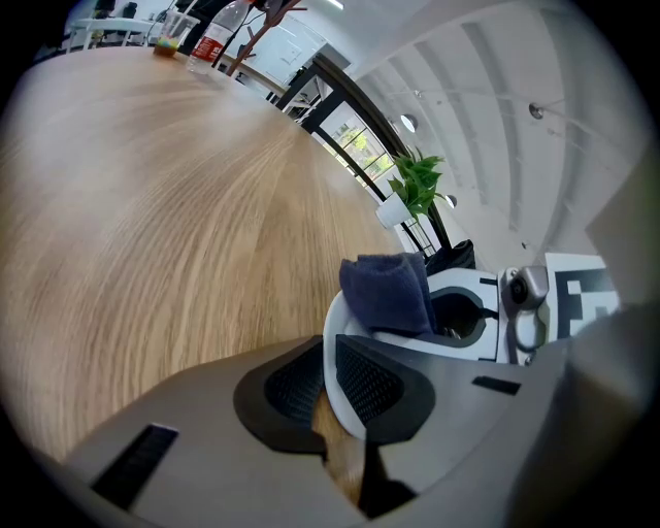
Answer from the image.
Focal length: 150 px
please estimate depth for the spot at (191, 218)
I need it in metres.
approximately 0.079 m
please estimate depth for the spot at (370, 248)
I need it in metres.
approximately 0.294 m
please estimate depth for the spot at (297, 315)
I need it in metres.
approximately 0.108 m
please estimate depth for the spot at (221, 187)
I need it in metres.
approximately 0.106 m
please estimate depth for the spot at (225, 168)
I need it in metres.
approximately 0.118 m
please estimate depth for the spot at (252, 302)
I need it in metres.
approximately 0.088 m
